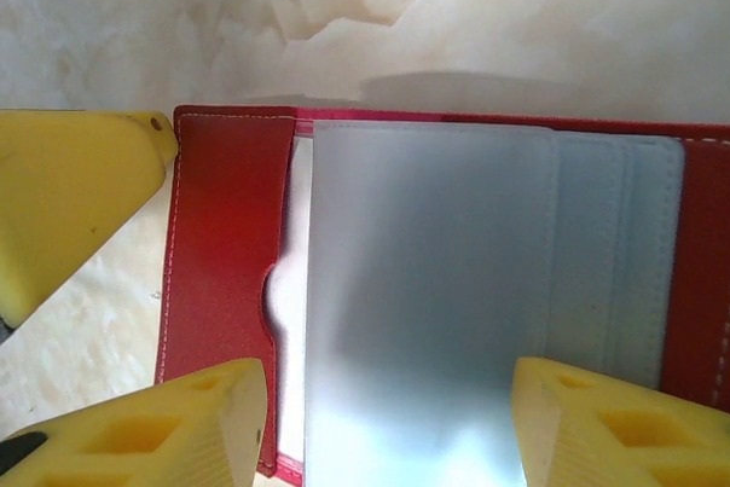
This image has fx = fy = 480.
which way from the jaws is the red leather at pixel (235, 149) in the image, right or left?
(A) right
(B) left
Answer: B
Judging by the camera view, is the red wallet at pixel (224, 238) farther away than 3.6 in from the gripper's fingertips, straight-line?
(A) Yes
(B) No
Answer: B
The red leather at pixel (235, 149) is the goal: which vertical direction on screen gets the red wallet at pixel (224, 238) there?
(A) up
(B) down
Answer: A
